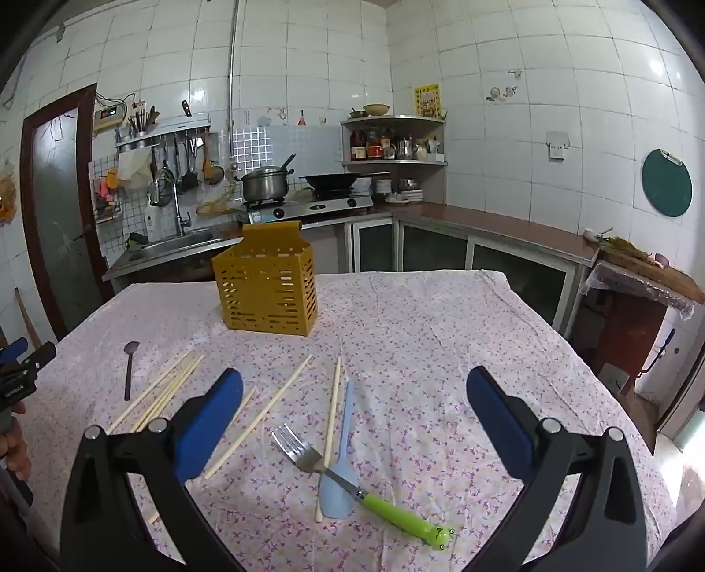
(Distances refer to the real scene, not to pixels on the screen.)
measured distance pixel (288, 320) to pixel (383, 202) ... 1593 mm
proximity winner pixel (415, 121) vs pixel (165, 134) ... pixel (165, 134)
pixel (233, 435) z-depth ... 239 mm
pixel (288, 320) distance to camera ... 408 mm
